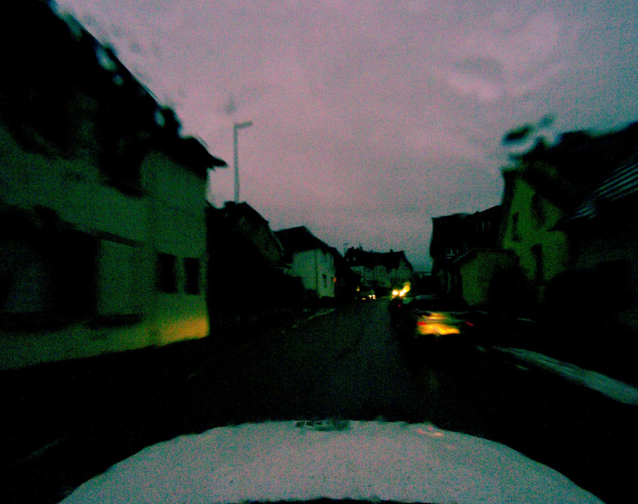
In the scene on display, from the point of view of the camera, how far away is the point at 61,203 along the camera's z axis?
6.41m

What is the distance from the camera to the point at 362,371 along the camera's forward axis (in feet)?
21.3

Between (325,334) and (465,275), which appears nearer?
(325,334)

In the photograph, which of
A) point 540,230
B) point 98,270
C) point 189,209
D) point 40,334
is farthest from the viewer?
point 540,230

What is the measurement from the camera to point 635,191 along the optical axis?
736 centimetres

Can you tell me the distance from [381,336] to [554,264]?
7850 mm

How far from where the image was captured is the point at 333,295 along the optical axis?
128ft

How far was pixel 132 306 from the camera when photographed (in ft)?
26.0

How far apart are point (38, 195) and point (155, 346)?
13.5 ft

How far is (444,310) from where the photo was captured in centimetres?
905

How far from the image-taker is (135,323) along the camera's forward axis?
7.95 m

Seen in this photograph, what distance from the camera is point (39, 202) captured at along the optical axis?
6027 mm

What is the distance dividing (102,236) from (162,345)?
10.3 ft

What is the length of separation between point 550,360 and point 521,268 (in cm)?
1108

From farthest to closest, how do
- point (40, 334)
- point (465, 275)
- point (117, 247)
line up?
point (465, 275)
point (117, 247)
point (40, 334)

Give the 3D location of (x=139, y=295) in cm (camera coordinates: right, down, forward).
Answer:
(-427, 104, 818)

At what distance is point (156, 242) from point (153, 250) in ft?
0.73

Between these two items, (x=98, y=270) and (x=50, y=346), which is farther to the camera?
(x=98, y=270)

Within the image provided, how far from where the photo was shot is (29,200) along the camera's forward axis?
19.2ft

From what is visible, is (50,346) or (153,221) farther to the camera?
(153,221)

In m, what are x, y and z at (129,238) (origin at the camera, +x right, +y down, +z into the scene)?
(-4.34, -0.29, 7.98)

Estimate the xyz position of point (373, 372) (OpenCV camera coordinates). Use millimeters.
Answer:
(1051, 2308, 6542)

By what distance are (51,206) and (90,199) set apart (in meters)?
0.89
